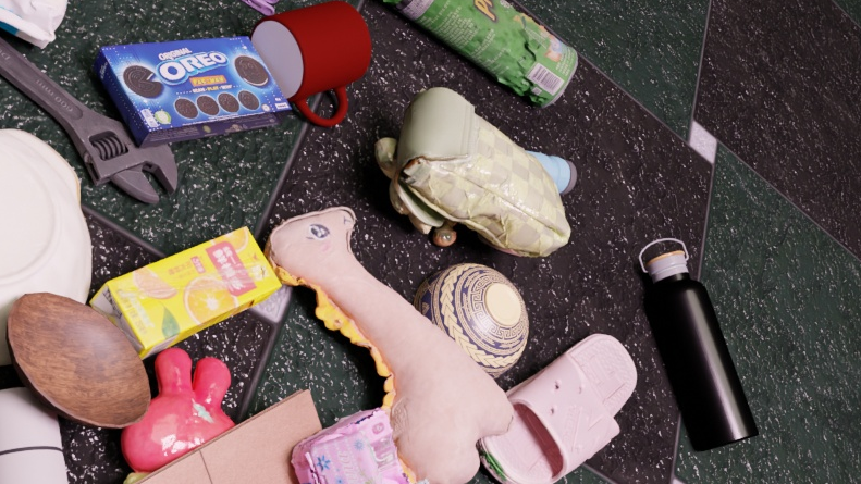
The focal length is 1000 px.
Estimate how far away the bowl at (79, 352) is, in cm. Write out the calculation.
Opposite edges: (12, 304), (142, 415)
True size across the line of sight: about 11.3 cm
Size in pixels = sqrt((142 - 12)^2 + (415 - 304)^2) = 171 px
Distance from the camera = focal length * true size / size in pixels = 1000 * 11.3 / 171 = 66.1 cm
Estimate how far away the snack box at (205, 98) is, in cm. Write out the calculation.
Opposite edges: (112, 101), (271, 76)
True size across the line of sight: about 13.2 cm
Size in pixels = sqrt((271 - 112)^2 + (101 - 76)^2) = 161 px
Distance from the camera = focal length * true size / size in pixels = 1000 * 13.2 / 161 = 82.0 cm
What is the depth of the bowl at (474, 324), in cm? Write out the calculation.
Opposite edges: (430, 276), (520, 358)
True size across the line of sight: about 11.0 cm
Size in pixels = sqrt((520 - 430)^2 + (358 - 276)^2) = 122 px
Distance from the camera = focal length * true size / size in pixels = 1000 * 11.0 / 122 = 90.2 cm
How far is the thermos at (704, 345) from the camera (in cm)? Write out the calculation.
Opposite edges: (652, 240), (726, 445)
True size across the line of sight: about 23.3 cm
Size in pixels = sqrt((726 - 652)^2 + (445 - 240)^2) = 218 px
Distance from the camera = focal length * true size / size in pixels = 1000 * 23.3 / 218 = 106.9 cm
